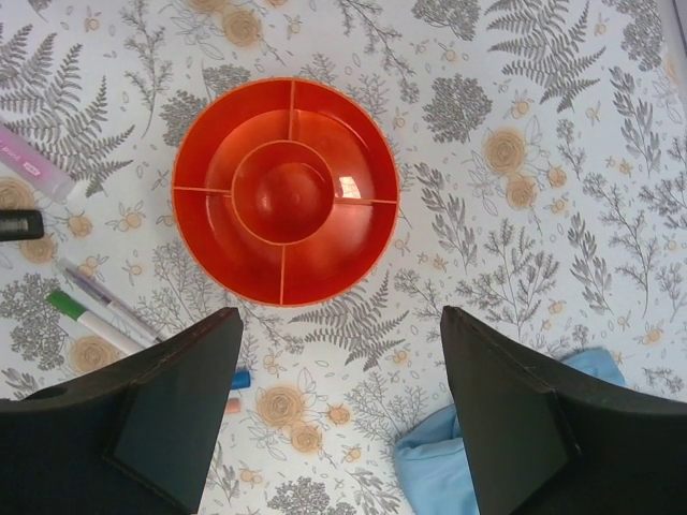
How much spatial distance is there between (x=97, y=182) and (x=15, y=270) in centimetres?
10.3

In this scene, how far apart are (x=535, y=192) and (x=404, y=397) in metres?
0.231

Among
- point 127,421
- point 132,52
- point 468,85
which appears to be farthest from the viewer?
point 468,85

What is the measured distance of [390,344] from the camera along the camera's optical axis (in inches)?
15.74

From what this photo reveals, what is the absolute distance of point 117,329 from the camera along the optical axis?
37.0 cm

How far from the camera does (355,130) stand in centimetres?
30.9

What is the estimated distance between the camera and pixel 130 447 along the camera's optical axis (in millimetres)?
76

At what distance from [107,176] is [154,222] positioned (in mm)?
52

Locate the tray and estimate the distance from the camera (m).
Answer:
(312, 260), 0.342 m

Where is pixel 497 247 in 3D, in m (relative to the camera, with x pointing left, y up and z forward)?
(-0.145, 0.014, 0.397)

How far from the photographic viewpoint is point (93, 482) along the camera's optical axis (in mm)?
66

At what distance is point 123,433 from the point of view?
0.240ft

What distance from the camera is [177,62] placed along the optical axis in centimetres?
34.2

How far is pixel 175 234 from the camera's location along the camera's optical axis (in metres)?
0.362

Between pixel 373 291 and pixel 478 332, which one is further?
pixel 373 291

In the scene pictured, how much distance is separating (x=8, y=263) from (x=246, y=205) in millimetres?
228

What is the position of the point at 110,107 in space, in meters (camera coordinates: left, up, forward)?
(0.191, 0.126, 0.341)
